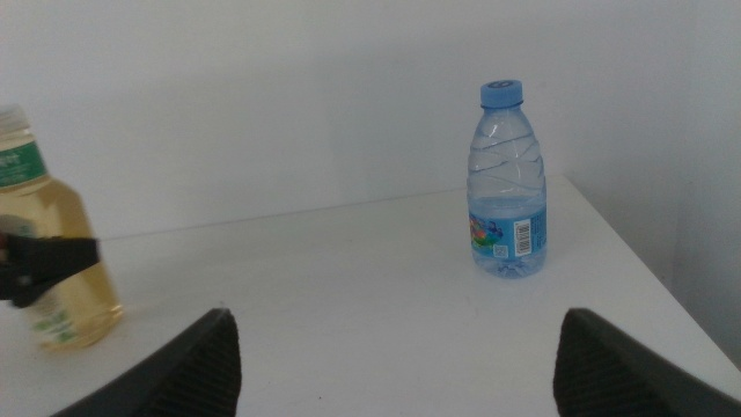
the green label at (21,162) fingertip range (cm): 39.5
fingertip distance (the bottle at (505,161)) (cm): 31.2
